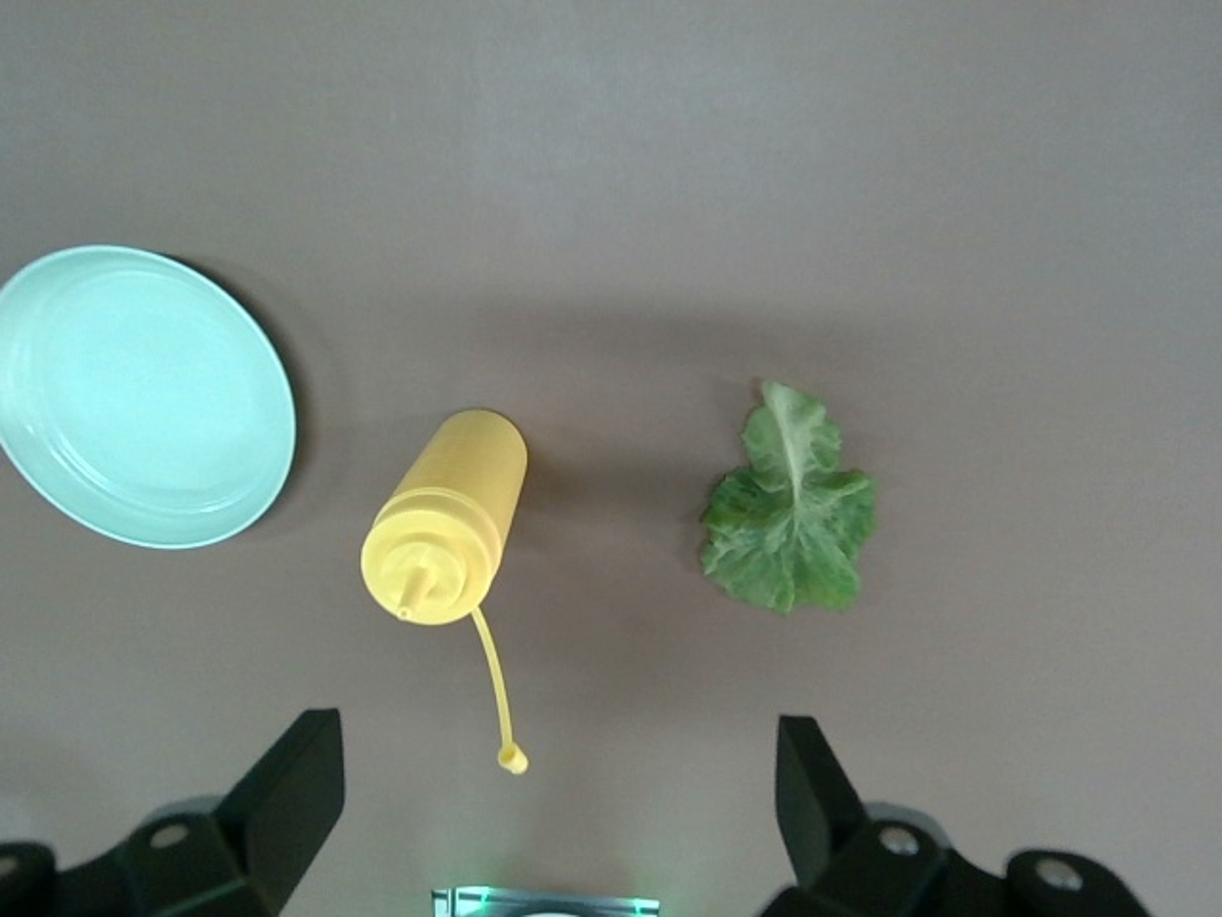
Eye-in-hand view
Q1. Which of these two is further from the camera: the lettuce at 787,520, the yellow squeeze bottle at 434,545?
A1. It's the lettuce.

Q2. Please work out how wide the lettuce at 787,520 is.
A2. I'd estimate 4.2 inches.

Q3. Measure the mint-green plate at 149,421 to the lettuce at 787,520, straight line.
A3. roughly 17.0 inches

